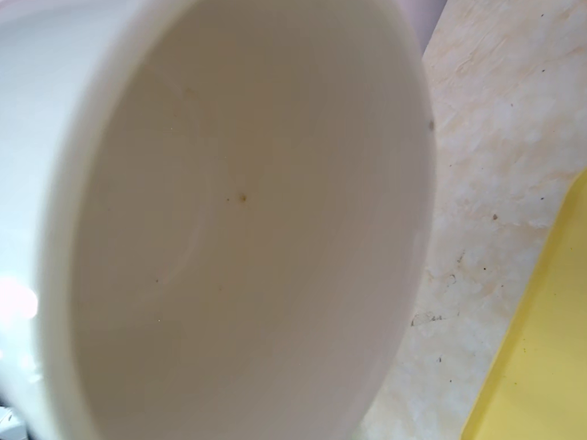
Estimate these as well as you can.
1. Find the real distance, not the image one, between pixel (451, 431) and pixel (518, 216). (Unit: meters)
0.198
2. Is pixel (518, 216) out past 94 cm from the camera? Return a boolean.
False
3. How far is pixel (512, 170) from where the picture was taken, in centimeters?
42.1
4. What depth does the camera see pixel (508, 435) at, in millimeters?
312
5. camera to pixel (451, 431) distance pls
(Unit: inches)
14.2
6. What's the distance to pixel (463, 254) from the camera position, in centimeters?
43.3
